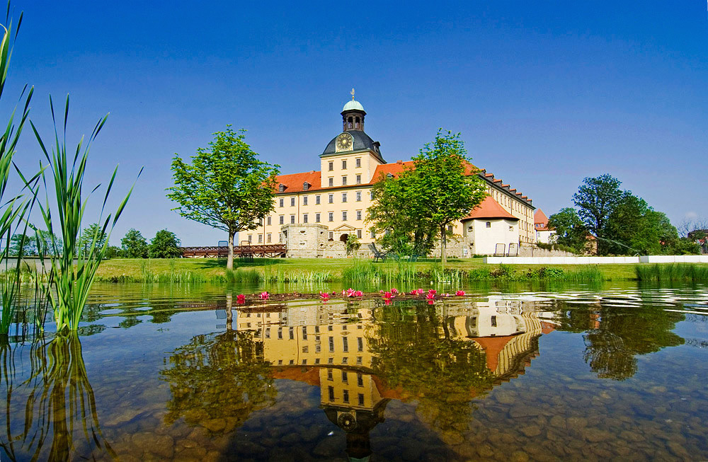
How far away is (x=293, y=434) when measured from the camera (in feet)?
6.72

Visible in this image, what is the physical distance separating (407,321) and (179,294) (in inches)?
328

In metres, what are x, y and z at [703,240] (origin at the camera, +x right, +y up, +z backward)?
(43.89, -1.25, -51.66)

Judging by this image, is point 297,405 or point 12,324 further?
point 12,324

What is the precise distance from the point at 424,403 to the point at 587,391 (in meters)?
1.06

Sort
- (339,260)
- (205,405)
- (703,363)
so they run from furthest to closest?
(339,260), (703,363), (205,405)

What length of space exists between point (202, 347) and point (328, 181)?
58.5 meters

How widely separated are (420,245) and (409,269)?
21707mm

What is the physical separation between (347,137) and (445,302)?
177 ft

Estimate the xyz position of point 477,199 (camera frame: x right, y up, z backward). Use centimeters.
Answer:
(984, 248, -3275)

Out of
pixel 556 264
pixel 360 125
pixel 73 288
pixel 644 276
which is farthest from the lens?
pixel 360 125

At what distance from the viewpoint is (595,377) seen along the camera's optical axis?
9.43ft

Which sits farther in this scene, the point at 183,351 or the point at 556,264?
the point at 556,264

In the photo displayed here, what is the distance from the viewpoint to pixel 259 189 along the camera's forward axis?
107 feet

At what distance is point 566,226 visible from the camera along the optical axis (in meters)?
58.7

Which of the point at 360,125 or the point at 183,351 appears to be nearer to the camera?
the point at 183,351

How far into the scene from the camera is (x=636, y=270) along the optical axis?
19.8 metres

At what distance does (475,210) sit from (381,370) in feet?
157

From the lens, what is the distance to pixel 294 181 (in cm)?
6725

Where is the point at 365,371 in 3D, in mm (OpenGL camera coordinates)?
(86, -1039, -3031)

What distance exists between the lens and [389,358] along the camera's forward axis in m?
3.42

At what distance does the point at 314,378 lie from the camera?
292 centimetres

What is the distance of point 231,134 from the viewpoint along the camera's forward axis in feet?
108
